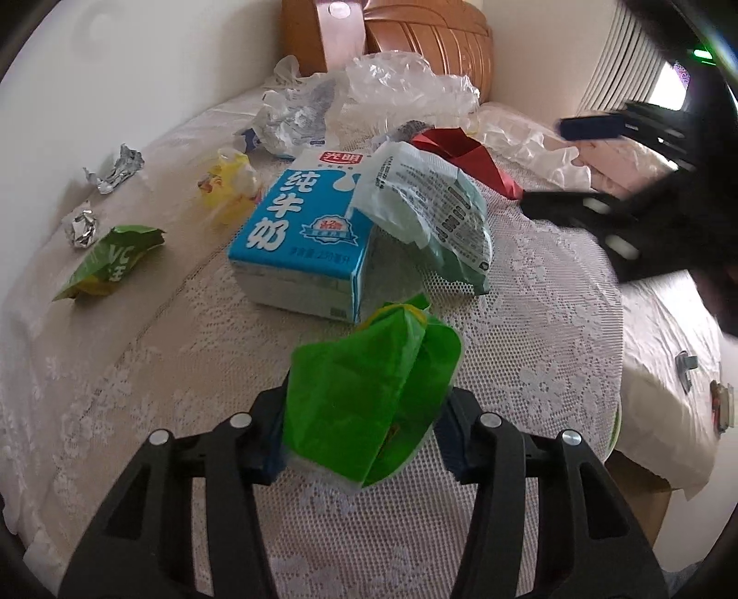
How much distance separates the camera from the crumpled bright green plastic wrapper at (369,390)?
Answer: Somewhere near 2.9in.
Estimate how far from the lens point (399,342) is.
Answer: About 3.2in from the camera.
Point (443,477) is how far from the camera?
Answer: I'd estimate 4.4in.
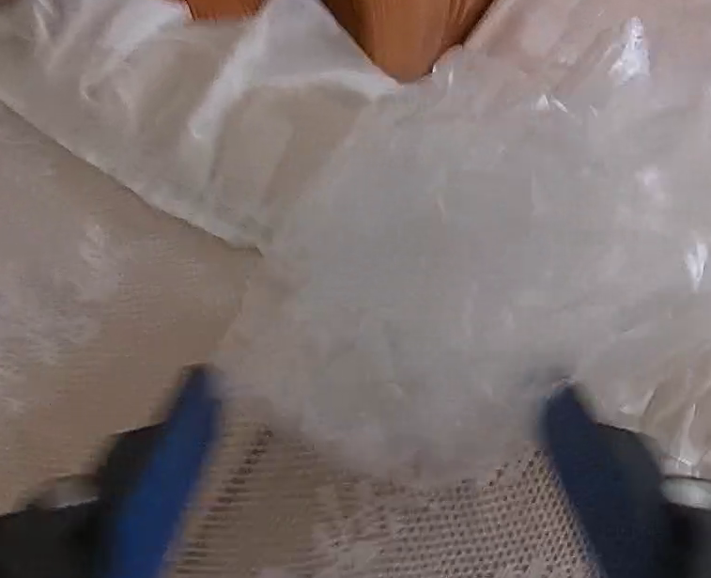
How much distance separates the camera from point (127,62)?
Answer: Somewhere near 7.4in.
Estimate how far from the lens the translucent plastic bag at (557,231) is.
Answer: About 5.8in from the camera.
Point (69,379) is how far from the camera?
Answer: I'd estimate 6.1in.
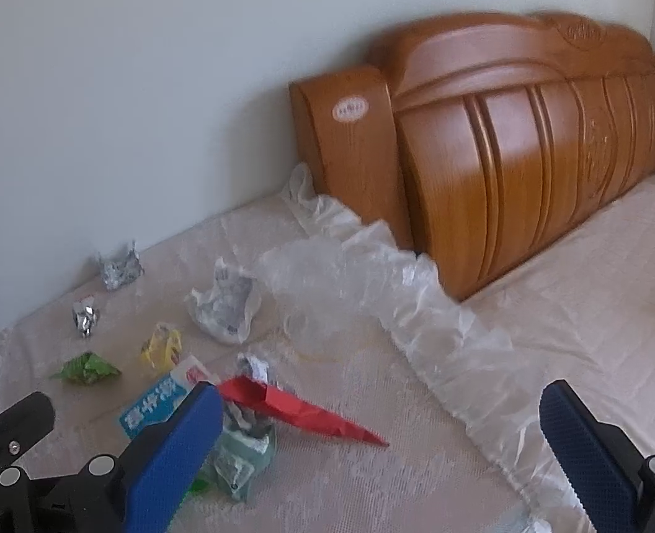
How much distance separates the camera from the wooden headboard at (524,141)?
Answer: Somewhere near 26.5in.
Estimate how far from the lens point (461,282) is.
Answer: About 29.9in from the camera.
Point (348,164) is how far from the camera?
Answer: I'd estimate 22.5in.
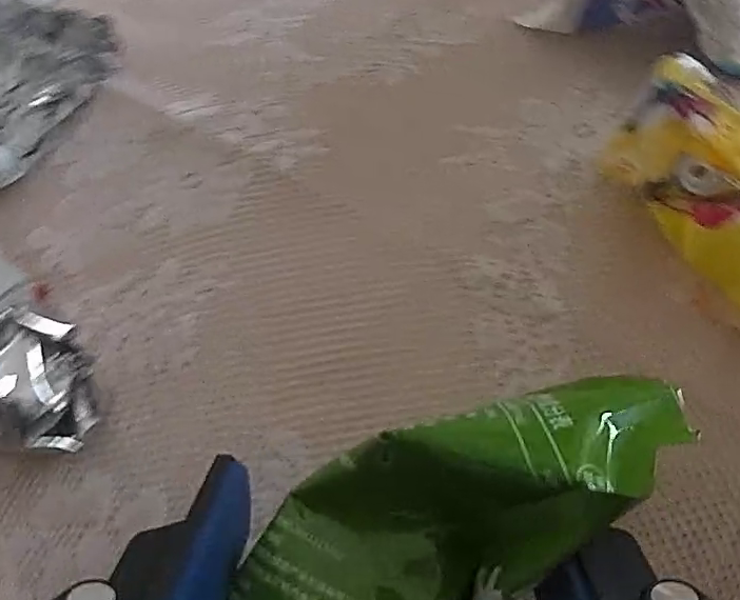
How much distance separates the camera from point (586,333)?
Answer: Somewhere near 5.4in.
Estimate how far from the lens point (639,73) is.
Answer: About 6.9in from the camera.
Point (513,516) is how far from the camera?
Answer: I'd estimate 3.3in.
